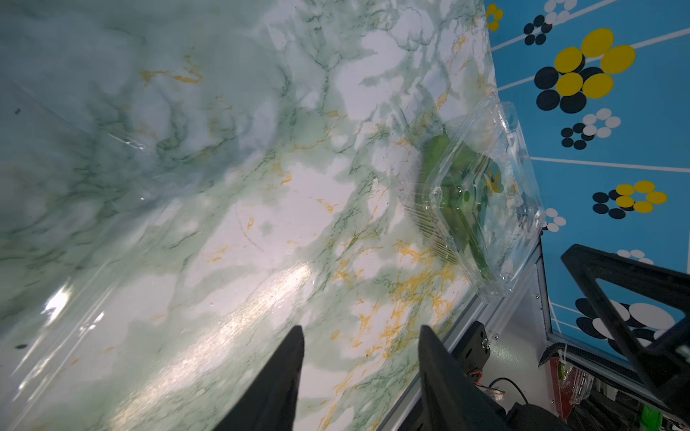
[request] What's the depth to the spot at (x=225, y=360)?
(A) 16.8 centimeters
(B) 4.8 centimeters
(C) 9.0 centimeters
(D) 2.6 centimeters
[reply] A
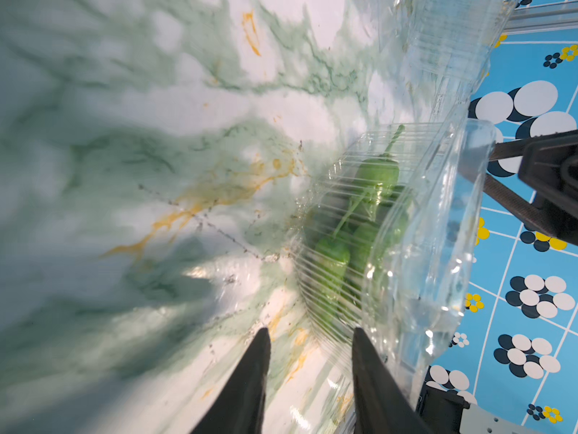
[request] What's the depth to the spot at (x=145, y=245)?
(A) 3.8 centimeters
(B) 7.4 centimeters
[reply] B
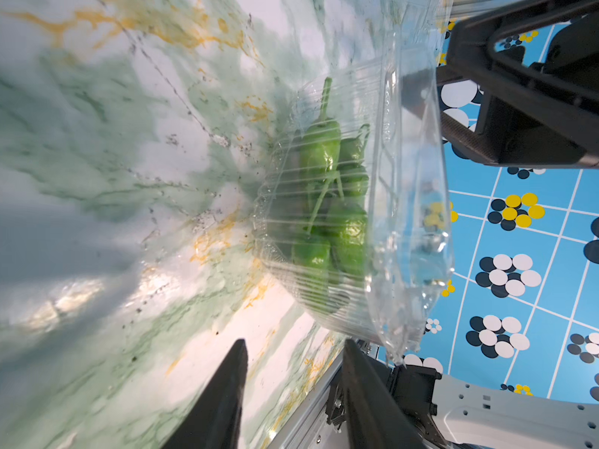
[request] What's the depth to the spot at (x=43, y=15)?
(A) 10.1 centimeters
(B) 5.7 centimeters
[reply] B
